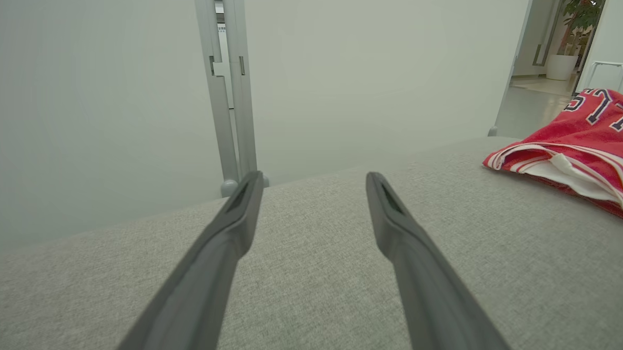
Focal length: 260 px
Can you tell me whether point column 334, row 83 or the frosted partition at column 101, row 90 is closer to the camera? The frosted partition at column 101, row 90
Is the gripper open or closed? The gripper is open.
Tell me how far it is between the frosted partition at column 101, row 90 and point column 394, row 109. 0.662 metres
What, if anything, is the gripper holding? Nothing
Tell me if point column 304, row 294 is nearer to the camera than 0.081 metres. No
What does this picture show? An empty two-fingered gripper reaches over a grey fabric-like surface beside pale partition panels, with folded red and white clothing on the right.
